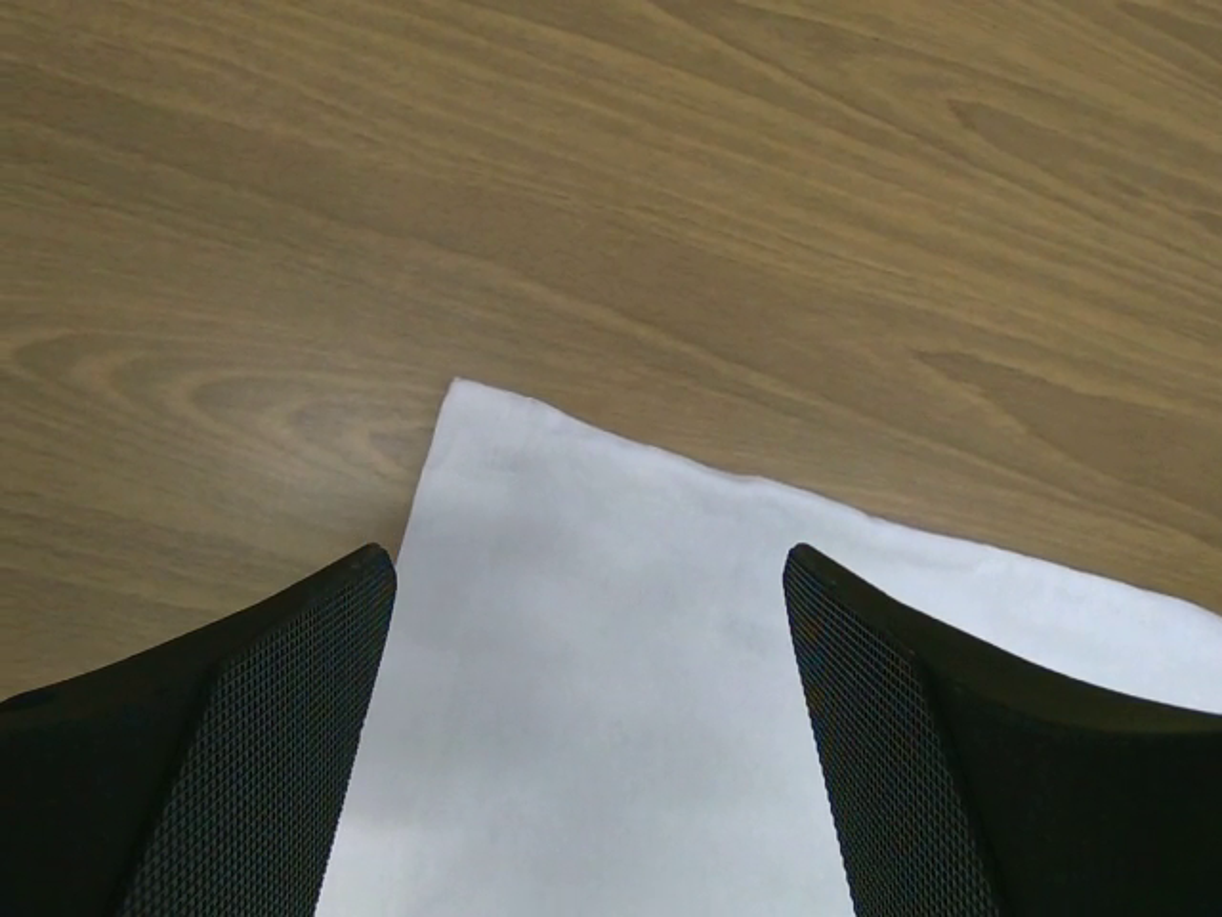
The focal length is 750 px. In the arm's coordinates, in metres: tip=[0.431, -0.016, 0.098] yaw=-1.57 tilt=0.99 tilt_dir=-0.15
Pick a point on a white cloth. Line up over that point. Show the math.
White cloth: at (587, 746)
Where the gripper would land: (535, 556)
Gap right in the picture ≈ 0.016 m
Gap up in the picture ≈ -0.058 m
Picture right, in the arm's axes = (cos(yaw), sin(yaw)) = (cos(-1.57), sin(-1.57)) = (0.001, -1.000)
Picture up, in the arm's axes = (-sin(yaw), cos(yaw)) = (1.000, 0.001)
Move = gap right * picture right + gap up * picture up = 0.016 * (0.001, -1.000) + (-0.058) * (1.000, 0.001) = (-0.058, -0.016) m
Target = tip + move = (0.431, -0.016) + (-0.058, -0.016) = (0.373, -0.032) m
Length of the move = sqrt((-0.058)^2 + (-0.016)^2) = 0.060 m
Lined up before moving (within 0.02 m)? 0.060 >= 0.02, so no
